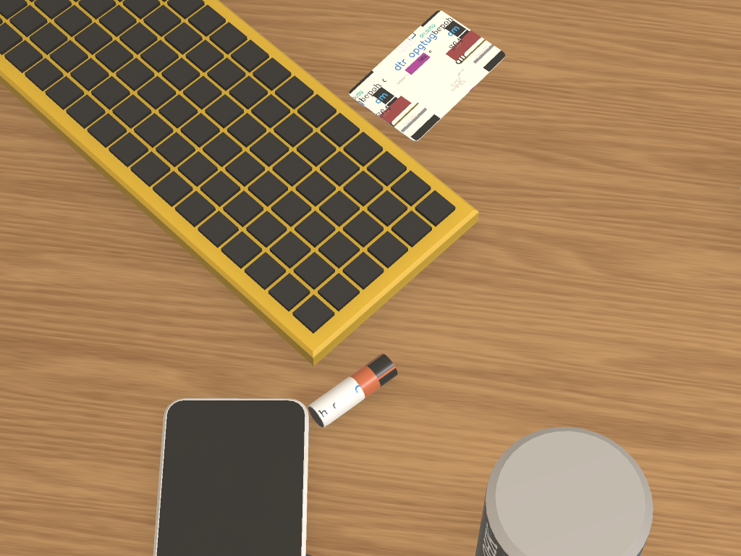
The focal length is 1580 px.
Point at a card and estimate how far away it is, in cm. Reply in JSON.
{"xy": [427, 75], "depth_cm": 94.8}
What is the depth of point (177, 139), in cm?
90.5
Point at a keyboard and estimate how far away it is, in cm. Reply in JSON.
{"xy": [234, 156], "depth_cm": 90.1}
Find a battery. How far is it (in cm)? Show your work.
Location: (352, 390)
Edges: (313, 418), (392, 362)
Span in pixels = √((392 − 313)² + (418 − 362)²) = 97 px
Actual span ≈ 5.2 cm
Distance from the camera = focal length × actual span / span in pixels = 1580 × 5.2 / 97 = 84.7 cm
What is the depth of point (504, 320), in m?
0.865
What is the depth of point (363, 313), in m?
0.854
